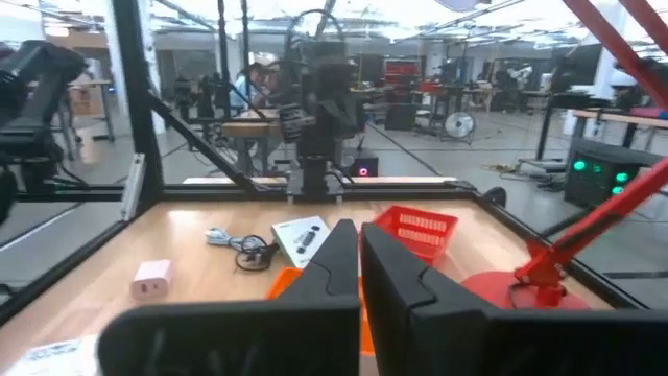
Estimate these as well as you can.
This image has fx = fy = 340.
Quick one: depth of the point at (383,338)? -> around 0.08 m
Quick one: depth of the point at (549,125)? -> around 4.43 m
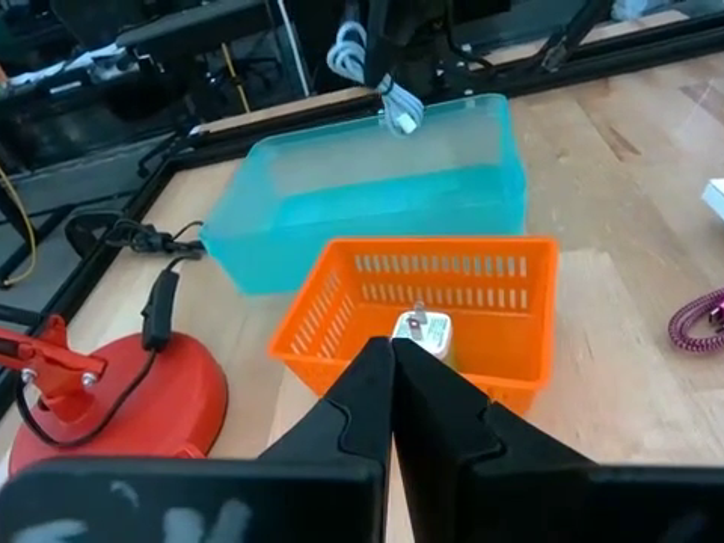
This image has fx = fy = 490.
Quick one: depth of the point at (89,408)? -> around 0.31 m
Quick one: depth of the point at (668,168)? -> around 0.42 m
